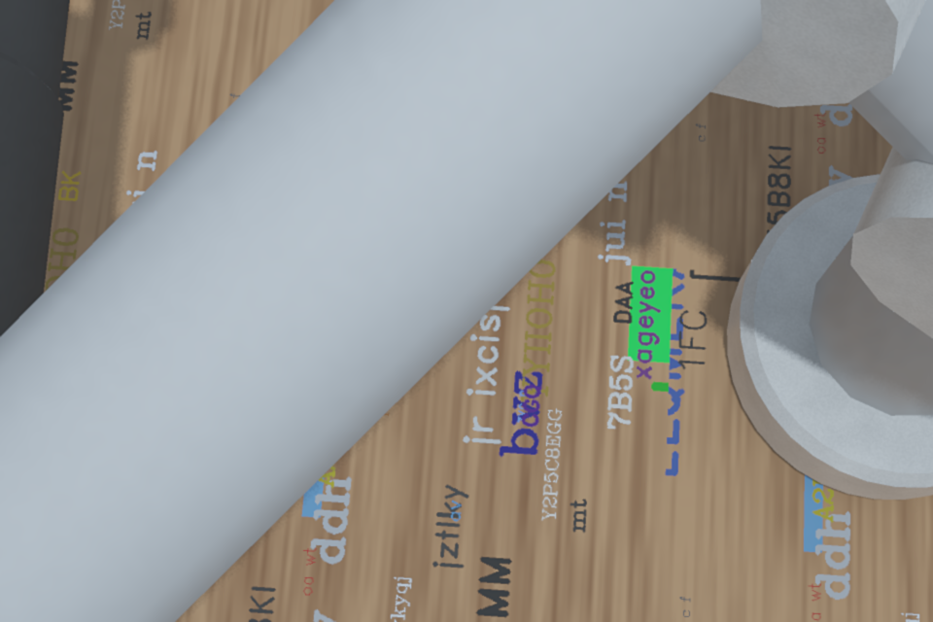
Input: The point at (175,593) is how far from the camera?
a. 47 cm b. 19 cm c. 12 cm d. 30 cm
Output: d
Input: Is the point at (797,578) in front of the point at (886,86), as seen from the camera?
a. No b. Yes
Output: a
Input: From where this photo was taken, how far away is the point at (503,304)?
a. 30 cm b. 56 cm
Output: b
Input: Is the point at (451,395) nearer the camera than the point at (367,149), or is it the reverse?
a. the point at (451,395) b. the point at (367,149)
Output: b
